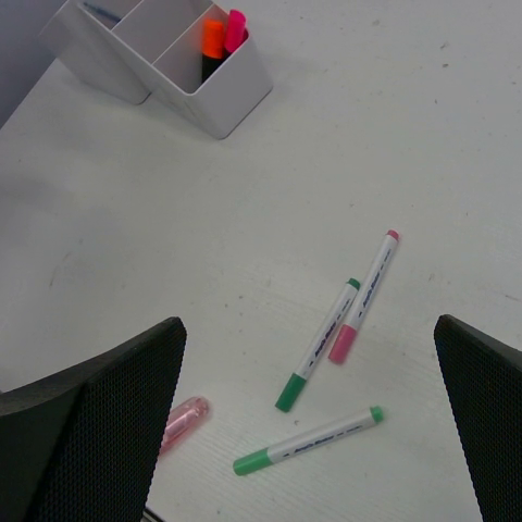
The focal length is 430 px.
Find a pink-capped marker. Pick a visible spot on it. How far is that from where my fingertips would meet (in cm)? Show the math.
Where the fingertips would meet: pixel (309, 319), depth ≈ 14.9 cm
Pink-capped marker: pixel (381, 263), depth ≈ 36.2 cm
Forward = object depth - fingertip depth = 36.2 - 14.9 = 21.3 cm
Right of the fingertips ≈ 5.9 cm
Down from the fingertips ≈ -2.1 cm
Total distance = sqrt(forward^2 + right^2 + down^2) = sqrt(21.3^2 + 5.9^2 + (-2.1)^2) = 22.2 cm
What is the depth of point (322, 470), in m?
0.32
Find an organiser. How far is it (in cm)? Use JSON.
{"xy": [136, 57], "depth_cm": 41.8}
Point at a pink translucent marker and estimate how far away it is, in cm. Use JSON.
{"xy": [189, 413], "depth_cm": 35.5}
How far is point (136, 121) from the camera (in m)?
0.53
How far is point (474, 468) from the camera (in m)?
0.12
